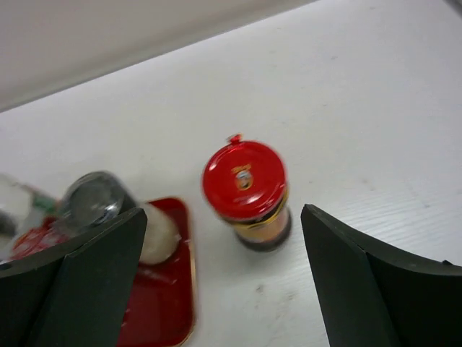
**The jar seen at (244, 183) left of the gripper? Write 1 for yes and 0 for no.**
0

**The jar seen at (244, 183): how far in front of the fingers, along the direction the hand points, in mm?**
Still 52 millimeters.

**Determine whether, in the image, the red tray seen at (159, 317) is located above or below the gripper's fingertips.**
The red tray seen at (159, 317) appears below the gripper's fingertips in the image.

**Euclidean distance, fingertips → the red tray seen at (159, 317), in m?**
About 0.226 meters from the red tray seen at (159, 317).

